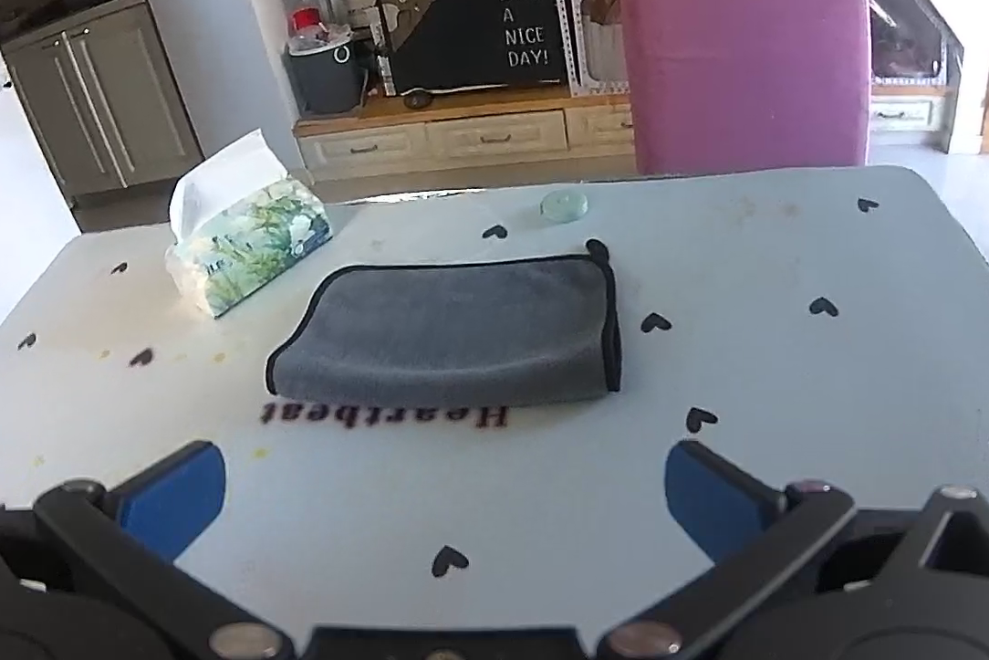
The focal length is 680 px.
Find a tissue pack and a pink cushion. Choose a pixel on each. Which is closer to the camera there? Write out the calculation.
Tissue pack: pixel (265, 232), depth: about 71.9 cm
Pink cushion: pixel (747, 58), depth: about 174.7 cm
Depths: 71.9 < 174.7
Closer: tissue pack
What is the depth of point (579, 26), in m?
2.035
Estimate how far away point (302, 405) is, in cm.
57.8
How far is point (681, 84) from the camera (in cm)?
180.9
